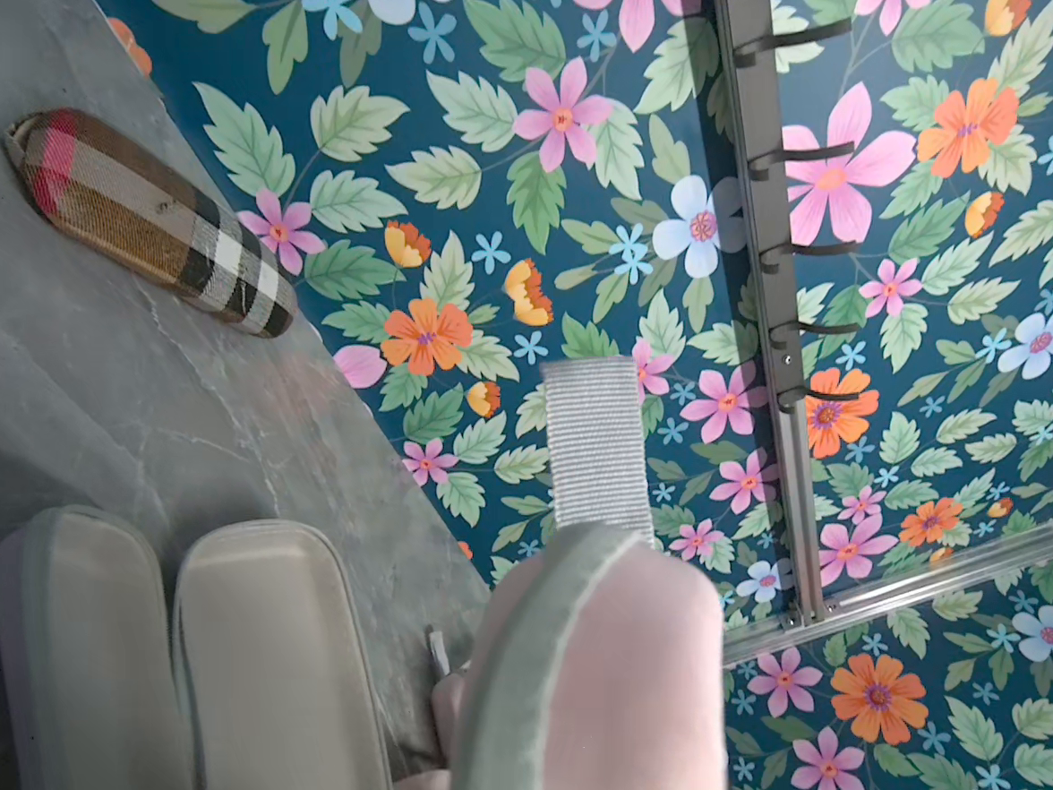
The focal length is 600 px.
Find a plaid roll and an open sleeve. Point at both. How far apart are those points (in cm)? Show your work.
Plaid roll: at (145, 223), depth ~ 29.2 cm
Open sleeve: at (192, 696), depth ~ 27.1 cm
Offset across the image ~ 21.1 cm
Depth offset = 29.2 - 27.1 = 2.1 cm
Distance = sqrt(offset across the image**2 + depth offset**2) = sqrt(21.1**2 + 2.1**2) = 21.2 cm
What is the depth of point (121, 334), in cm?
29.5
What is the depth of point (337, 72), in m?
0.415
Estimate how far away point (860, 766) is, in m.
0.775
